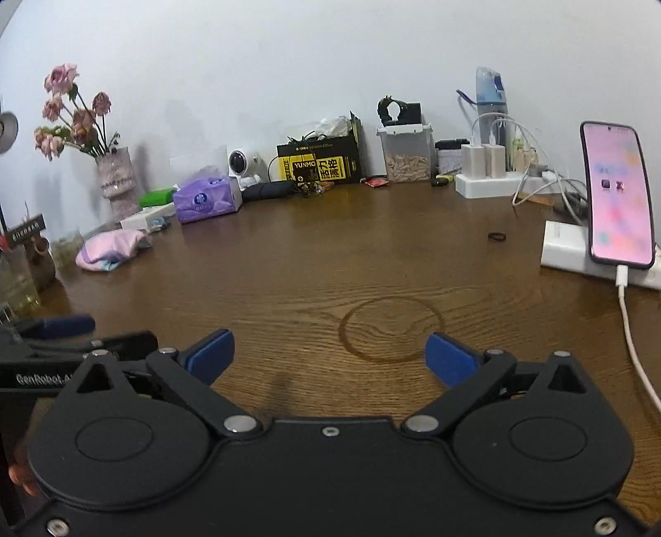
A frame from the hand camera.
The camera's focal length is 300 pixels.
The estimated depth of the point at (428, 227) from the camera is 39.6 cm.
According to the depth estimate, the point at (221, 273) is 36.3 cm from the camera.
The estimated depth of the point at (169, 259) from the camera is 44.4 cm.
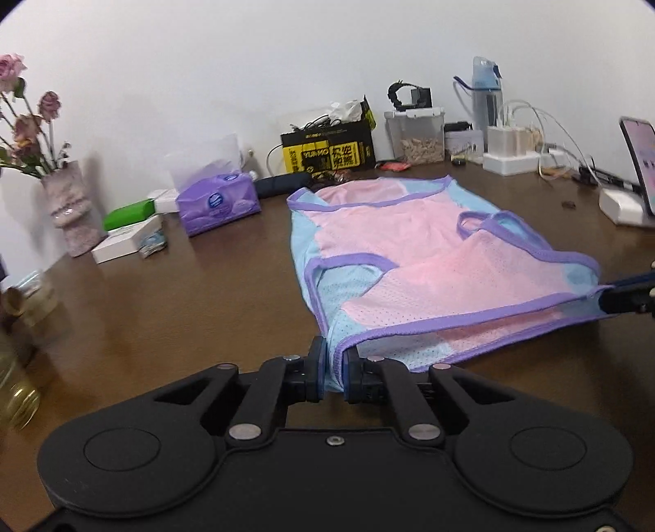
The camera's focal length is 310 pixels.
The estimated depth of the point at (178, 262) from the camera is 40.1 cm.
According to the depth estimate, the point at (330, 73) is 60.7 cm from the camera.
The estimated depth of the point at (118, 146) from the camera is 62.6 cm.
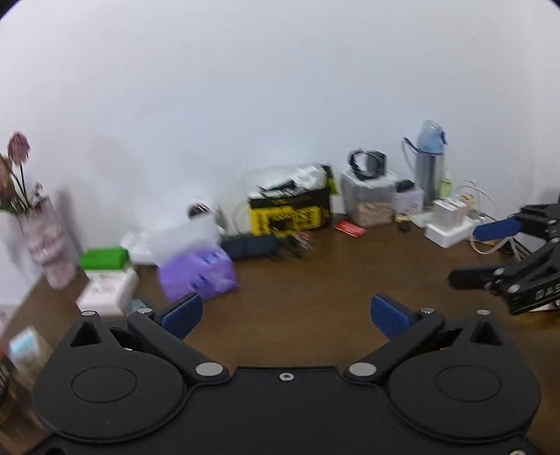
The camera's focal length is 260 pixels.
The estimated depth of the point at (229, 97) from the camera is 54.6 cm.
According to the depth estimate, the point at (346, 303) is 43.0 cm from the camera.
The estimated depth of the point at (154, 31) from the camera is 43.1 cm.
